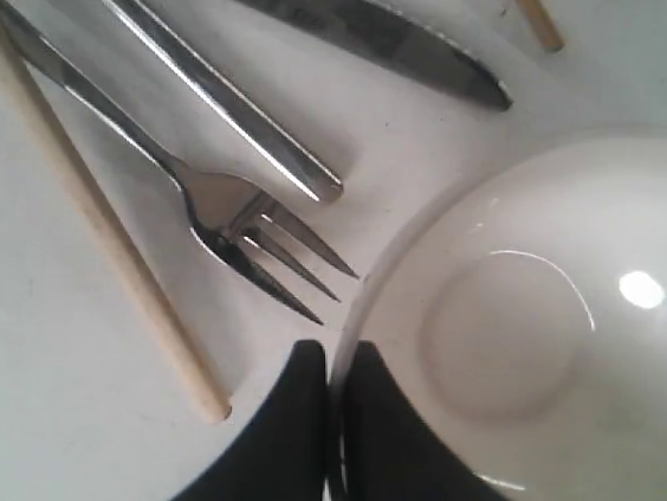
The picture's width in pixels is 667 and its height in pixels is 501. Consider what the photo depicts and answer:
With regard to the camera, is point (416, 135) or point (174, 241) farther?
point (416, 135)

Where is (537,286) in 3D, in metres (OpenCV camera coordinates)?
(0.057, 0.010, 0.163)

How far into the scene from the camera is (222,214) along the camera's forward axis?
160 millimetres

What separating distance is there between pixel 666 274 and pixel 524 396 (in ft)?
0.158

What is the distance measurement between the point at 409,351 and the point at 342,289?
27 mm

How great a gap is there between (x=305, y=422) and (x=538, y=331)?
0.326ft

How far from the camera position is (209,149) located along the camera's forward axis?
15.7cm

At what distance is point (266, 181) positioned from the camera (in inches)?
6.43

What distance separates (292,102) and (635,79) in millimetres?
123

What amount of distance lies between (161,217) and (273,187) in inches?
1.25

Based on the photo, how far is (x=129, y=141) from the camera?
0.490 feet

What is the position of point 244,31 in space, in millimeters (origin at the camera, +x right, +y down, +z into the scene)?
(-24, -59, 156)

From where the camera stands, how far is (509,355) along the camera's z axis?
16.5 centimetres

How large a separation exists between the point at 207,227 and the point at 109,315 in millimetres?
34

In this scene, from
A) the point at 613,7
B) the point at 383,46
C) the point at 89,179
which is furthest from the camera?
the point at 613,7

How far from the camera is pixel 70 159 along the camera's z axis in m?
0.142

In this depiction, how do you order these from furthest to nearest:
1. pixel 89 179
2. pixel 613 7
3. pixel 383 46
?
1. pixel 613 7
2. pixel 383 46
3. pixel 89 179

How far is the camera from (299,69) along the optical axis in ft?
0.536

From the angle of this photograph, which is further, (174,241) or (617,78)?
(617,78)

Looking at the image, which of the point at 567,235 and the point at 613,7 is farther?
the point at 613,7

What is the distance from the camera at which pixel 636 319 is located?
156 millimetres

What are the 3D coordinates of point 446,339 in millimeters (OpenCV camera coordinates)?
(32, 25, 167)

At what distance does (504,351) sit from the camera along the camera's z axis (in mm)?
165
